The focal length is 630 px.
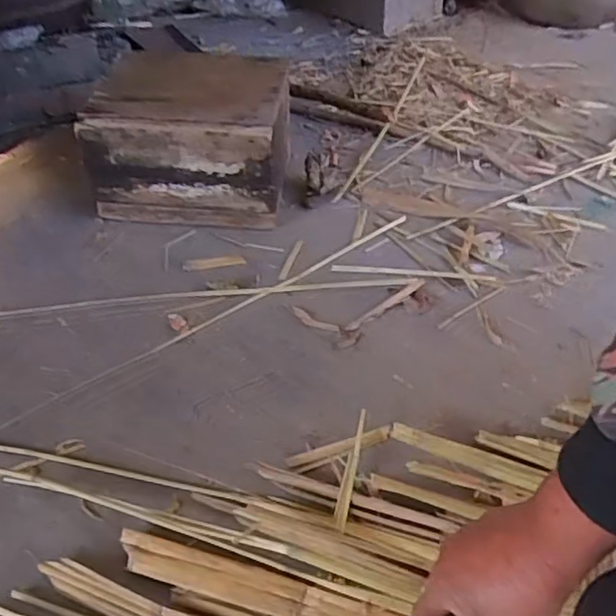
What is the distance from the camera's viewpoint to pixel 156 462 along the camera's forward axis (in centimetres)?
58.0

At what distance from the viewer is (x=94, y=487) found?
22.44 inches

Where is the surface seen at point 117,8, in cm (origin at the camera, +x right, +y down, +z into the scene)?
(-42.8, -67.5, 142.8)

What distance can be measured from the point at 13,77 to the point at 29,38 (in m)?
0.093

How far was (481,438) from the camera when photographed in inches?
23.40

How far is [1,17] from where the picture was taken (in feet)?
3.275

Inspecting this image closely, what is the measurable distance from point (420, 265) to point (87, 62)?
0.660 meters

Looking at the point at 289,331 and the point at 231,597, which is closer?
the point at 231,597

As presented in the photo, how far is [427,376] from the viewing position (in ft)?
2.218

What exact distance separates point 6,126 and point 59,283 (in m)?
0.407

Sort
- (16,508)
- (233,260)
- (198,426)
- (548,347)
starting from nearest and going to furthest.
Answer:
(16,508), (198,426), (548,347), (233,260)

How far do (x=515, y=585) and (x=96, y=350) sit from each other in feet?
1.615

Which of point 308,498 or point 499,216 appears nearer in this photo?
point 308,498

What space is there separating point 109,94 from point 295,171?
285 mm

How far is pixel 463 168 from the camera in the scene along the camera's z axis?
0.984 m

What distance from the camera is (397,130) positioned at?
1035 millimetres

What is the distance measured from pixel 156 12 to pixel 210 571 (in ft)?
4.439

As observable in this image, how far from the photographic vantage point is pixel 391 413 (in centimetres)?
63.6

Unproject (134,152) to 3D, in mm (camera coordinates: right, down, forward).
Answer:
(-216, -192, 785)

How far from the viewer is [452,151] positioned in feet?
3.310

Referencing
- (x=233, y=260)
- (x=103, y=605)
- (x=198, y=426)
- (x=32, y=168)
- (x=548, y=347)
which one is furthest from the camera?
(x=32, y=168)

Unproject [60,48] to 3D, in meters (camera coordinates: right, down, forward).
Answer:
(-0.395, -0.415, 1.011)

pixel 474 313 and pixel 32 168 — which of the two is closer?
pixel 474 313
